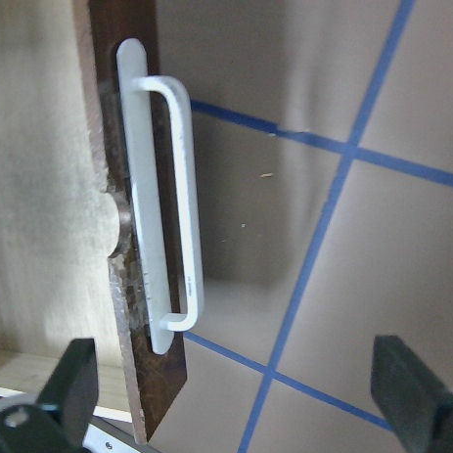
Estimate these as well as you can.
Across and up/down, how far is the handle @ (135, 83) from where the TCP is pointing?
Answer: 2.0 inches to the left and 4.0 inches up.
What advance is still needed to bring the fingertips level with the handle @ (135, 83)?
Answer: 4.9 inches.
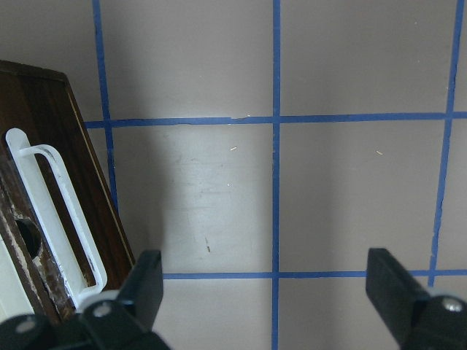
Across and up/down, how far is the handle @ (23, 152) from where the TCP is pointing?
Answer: 8.6 inches to the left and 1.0 inches up.
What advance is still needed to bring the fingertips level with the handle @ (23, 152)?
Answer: 6.5 inches.
